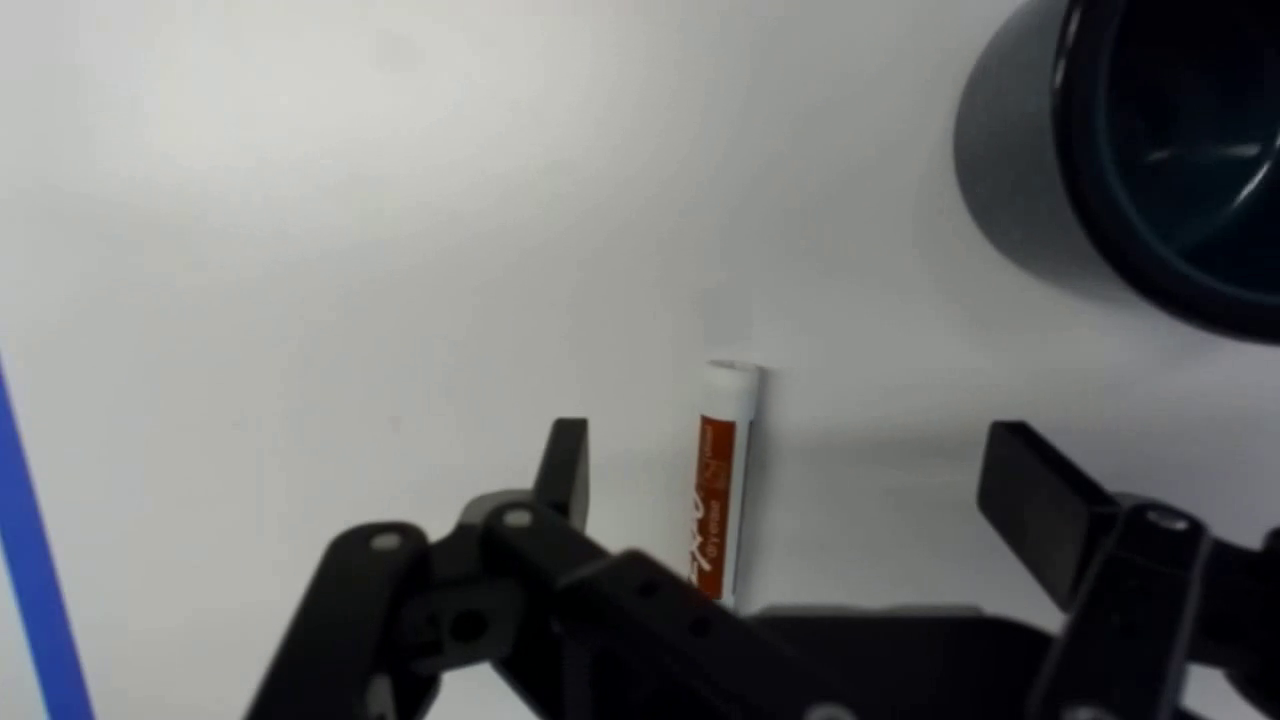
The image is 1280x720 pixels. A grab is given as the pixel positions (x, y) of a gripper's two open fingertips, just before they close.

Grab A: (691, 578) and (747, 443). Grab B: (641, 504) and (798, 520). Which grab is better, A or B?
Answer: B

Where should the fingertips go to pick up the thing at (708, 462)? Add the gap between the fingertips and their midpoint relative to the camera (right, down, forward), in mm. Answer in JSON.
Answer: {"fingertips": [[667, 472], [777, 482]], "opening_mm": 39, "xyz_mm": [28, 41, 261]}

